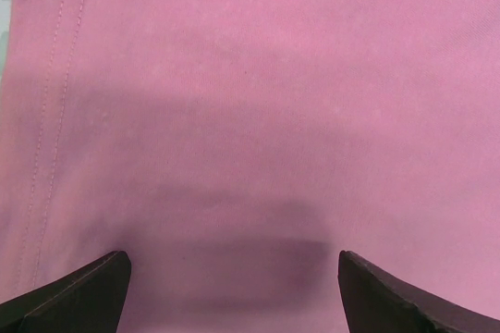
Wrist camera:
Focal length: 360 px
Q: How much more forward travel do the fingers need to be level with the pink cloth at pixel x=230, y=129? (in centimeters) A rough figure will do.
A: Around 4 centimeters
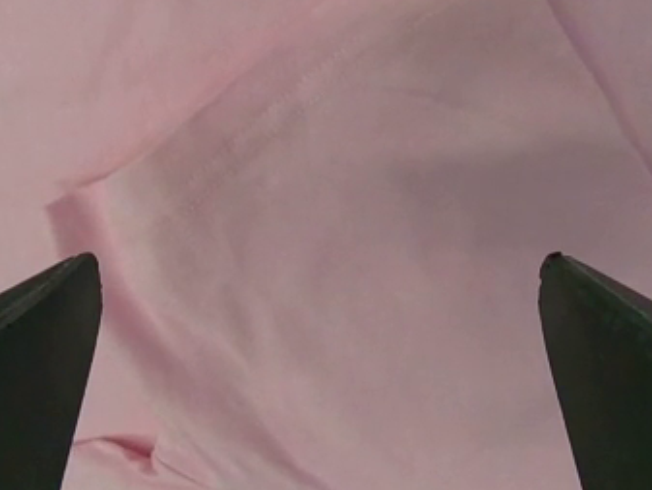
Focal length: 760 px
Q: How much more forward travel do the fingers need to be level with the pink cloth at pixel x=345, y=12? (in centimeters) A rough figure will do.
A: Around 9 centimeters
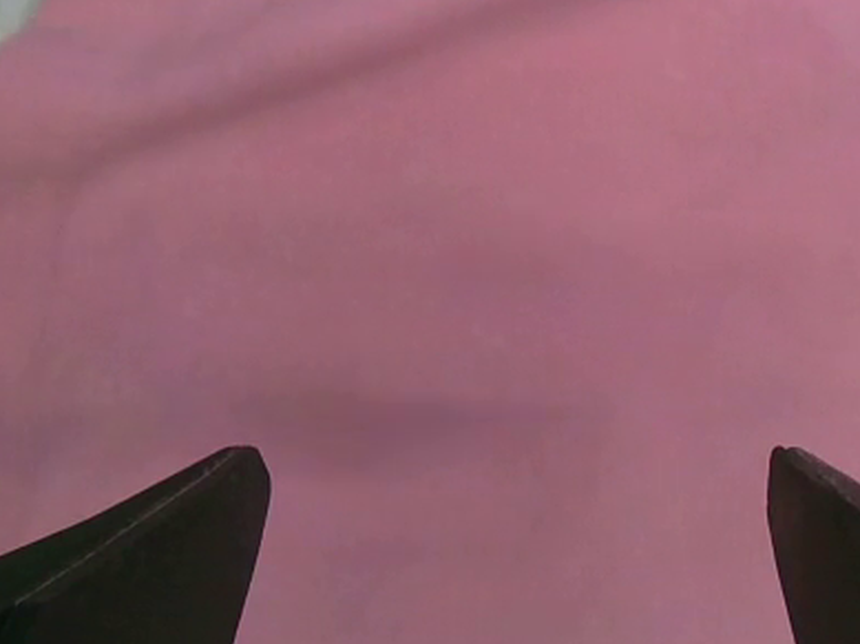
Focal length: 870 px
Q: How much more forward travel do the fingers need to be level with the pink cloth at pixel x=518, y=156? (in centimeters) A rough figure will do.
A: Around 10 centimeters
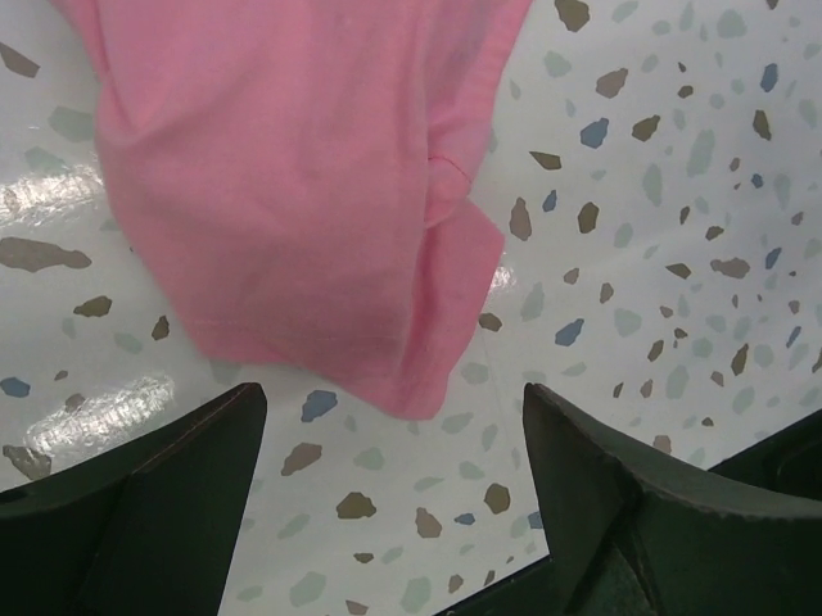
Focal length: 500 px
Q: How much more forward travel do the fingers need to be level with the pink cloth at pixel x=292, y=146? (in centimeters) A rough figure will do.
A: Around 6 centimeters
